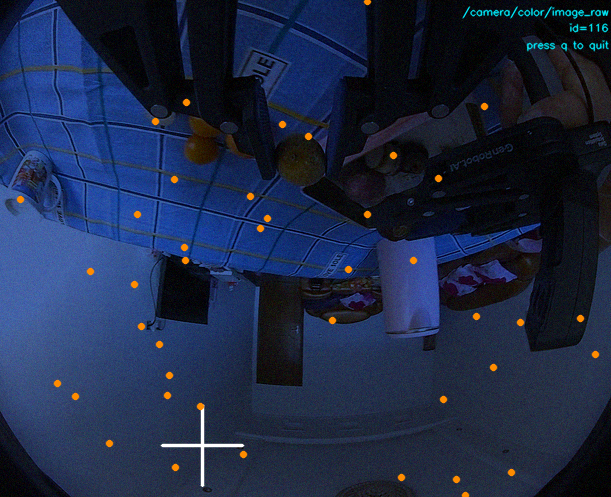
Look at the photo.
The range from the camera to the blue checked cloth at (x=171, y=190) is one foot.
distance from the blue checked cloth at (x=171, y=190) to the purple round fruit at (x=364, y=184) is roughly one foot
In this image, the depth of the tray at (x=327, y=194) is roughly one foot.
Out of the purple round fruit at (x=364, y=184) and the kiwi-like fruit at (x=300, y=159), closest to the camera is the kiwi-like fruit.
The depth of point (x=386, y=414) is eleven feet.
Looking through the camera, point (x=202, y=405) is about six feet away.
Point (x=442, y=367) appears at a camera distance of eleven feet.
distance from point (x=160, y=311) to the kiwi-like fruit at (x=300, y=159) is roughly five feet
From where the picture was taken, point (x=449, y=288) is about eight feet away.
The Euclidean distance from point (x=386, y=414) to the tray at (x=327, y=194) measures sixteen feet.
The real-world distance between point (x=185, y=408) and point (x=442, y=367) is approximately fourteen feet.
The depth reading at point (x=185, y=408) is five feet.
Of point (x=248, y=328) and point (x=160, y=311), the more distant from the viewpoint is point (x=248, y=328).
